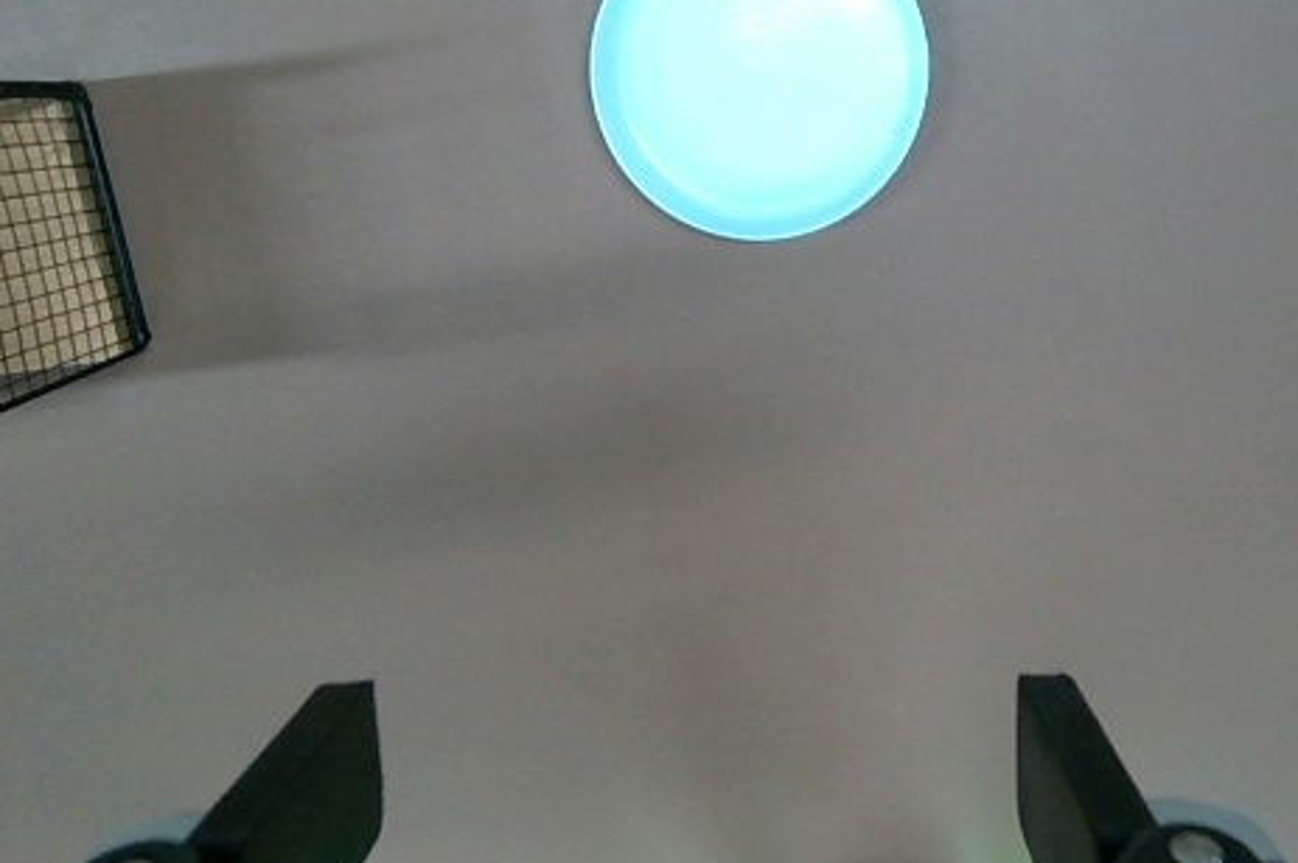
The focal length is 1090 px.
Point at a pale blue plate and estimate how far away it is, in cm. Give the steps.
Location: (758, 54)
Opposite edges: (592, 68), (926, 68)
Size in pixels = 926 - 592 = 334 px
True size ≈ 18.5 cm
Depth = focal length × true size / size in pixels = 1090 × 18.5 / 334 = 60.4 cm
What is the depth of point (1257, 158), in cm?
61.7
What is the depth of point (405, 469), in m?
0.664
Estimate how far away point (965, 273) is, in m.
0.634
